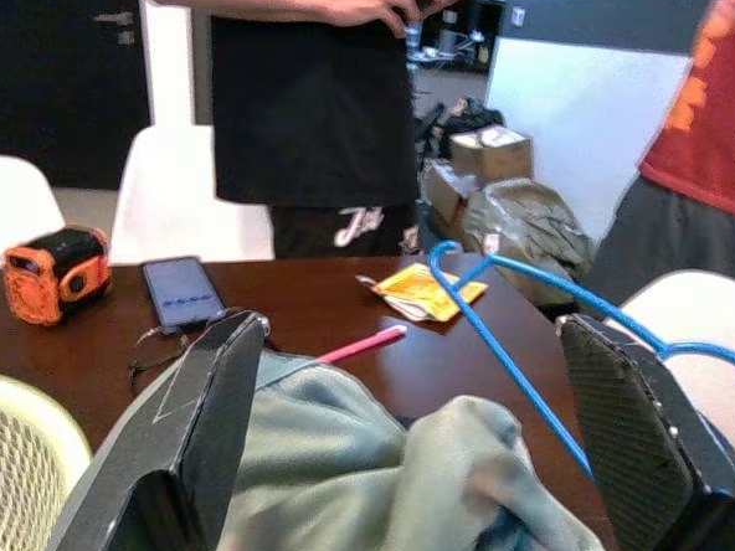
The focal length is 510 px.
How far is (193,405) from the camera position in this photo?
0.08 m

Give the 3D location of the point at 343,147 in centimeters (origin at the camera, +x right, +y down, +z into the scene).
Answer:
(-4.0, -21.2, 83.7)

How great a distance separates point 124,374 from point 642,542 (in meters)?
0.51

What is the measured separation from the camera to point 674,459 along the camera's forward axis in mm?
71

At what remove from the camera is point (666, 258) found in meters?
1.06

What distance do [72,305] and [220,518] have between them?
1.851 ft

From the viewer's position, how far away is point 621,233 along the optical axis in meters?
1.15

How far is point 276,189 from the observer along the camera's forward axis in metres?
0.85

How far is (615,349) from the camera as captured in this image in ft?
0.30

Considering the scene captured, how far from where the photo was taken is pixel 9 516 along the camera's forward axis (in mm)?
298

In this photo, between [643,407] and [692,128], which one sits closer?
[643,407]

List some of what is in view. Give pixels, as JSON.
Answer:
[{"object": "cloth", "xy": [387, 467]}]

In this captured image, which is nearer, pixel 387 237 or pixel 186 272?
pixel 186 272

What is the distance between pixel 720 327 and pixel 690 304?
4.8cm

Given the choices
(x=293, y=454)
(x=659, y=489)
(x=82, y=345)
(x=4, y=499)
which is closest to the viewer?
(x=659, y=489)

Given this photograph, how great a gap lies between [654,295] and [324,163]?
0.55 m

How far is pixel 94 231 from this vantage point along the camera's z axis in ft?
1.92

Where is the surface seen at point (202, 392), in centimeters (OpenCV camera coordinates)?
(-2.5, 1.8, 7.9)
